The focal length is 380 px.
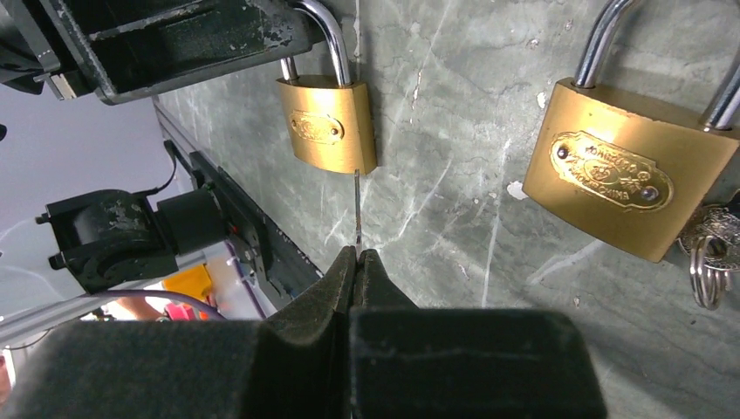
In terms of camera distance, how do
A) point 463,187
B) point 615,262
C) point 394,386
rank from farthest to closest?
point 463,187 > point 615,262 > point 394,386

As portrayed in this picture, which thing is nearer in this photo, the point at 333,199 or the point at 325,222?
the point at 333,199

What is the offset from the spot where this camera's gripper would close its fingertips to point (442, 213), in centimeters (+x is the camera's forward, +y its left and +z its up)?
(0.2, -3.2, 1.6)

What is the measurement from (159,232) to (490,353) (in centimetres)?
39.9

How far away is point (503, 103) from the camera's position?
113 millimetres

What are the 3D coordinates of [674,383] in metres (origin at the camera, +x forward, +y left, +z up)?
(0.101, -0.080, -0.047)

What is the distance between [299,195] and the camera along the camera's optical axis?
0.261 meters

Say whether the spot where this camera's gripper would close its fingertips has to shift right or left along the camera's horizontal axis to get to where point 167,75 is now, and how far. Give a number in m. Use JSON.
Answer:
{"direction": "left", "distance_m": 0.076}

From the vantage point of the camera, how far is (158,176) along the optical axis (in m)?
0.649

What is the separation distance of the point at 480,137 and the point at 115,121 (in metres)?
0.630

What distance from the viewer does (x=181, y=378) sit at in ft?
0.100

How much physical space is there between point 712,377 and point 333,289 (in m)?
0.097

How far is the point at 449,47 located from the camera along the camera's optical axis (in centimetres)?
12.1

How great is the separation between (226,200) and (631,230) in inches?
14.59

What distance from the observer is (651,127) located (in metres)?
0.075

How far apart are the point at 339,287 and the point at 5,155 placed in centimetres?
64.0

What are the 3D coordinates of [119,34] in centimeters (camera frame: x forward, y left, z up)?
(13.9, 9.6, 6.4)

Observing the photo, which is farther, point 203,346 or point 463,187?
point 463,187

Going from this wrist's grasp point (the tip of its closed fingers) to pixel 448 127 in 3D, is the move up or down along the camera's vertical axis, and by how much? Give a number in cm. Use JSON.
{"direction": "up", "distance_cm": 4.7}

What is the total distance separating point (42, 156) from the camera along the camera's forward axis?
20.79 inches

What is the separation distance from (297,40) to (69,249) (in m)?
0.299

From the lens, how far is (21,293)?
0.304 metres

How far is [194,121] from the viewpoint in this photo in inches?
17.19

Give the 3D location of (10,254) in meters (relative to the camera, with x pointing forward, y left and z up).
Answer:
(0.303, 0.296, -0.038)

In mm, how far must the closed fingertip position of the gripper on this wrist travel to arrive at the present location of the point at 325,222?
99

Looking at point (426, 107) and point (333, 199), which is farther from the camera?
point (333, 199)

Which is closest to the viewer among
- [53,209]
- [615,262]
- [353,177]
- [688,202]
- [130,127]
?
[688,202]
